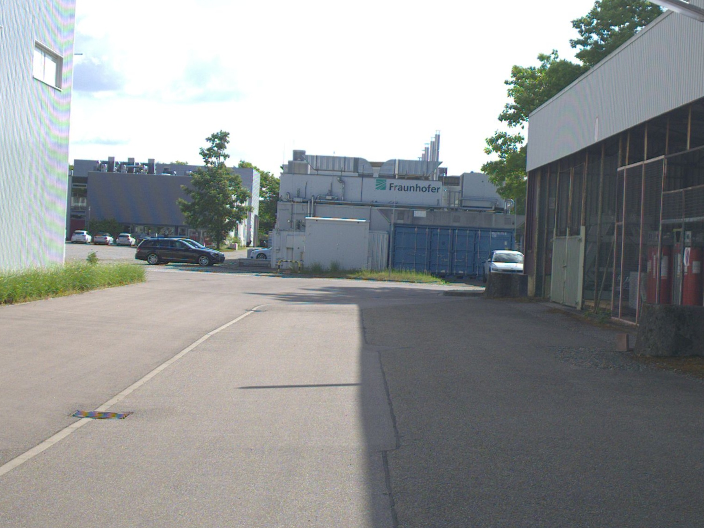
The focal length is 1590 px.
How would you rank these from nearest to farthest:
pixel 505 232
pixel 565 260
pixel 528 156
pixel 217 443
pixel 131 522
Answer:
pixel 131 522 < pixel 217 443 < pixel 565 260 < pixel 528 156 < pixel 505 232

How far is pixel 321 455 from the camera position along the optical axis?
11391 millimetres

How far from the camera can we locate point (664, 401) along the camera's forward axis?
16.2 meters

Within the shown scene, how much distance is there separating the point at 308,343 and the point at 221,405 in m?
8.74

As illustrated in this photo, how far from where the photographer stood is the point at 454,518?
885 cm

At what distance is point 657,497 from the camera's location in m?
9.87

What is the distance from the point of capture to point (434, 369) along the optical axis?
19.9 metres

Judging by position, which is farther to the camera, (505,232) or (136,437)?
(505,232)

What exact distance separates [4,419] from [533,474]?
16.2 ft

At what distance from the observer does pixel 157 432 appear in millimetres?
13073

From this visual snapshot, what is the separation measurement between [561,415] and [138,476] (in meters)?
5.31

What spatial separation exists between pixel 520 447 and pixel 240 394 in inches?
189

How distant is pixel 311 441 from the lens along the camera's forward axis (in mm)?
12305

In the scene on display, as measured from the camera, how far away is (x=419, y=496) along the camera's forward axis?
9590mm

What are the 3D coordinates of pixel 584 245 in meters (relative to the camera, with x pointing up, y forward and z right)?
(0.49, 40.95, 6.00)

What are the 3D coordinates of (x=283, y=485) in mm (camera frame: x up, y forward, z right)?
(-1390, 10003, -428)

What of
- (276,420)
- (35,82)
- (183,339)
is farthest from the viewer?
(35,82)

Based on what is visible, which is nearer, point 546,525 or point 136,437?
point 546,525

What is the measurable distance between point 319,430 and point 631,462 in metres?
2.84

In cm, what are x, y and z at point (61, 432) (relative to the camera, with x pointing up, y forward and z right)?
(-137, 1293, -237)

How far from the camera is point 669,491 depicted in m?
10.1

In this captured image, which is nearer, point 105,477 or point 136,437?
point 105,477

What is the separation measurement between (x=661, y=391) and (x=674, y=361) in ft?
15.3
